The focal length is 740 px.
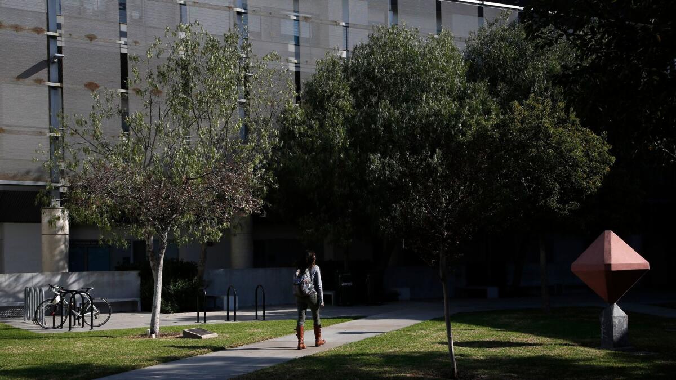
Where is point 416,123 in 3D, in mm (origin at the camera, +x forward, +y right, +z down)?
(23078, 2433, -2073)

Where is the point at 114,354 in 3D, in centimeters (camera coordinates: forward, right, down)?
(1234, -372, 274)

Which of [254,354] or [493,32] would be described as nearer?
[254,354]

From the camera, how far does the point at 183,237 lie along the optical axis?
58.6 feet

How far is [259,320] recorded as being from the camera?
19828 millimetres

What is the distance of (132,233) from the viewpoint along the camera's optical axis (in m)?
16.0

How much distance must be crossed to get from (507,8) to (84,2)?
62.5 ft

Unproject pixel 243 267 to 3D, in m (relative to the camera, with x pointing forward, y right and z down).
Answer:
(31.42, -4.01, 3.28)

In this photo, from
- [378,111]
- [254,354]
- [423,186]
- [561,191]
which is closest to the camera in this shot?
[423,186]

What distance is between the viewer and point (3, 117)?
27.5 metres

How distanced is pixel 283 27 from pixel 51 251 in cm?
1323

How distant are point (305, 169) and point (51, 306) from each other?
8.72 m

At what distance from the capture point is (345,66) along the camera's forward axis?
26.1 m

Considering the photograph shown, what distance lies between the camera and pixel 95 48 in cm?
2873

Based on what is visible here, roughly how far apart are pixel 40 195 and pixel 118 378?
29.0 ft

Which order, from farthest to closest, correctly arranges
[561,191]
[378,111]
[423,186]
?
1. [378,111]
2. [561,191]
3. [423,186]

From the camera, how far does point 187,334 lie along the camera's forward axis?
15047 mm

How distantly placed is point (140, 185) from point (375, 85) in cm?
1216

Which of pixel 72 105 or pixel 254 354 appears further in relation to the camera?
pixel 72 105

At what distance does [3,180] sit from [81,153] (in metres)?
3.11

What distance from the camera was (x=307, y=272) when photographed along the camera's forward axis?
12914mm

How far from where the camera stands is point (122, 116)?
92.1 ft

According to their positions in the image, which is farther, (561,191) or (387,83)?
(387,83)
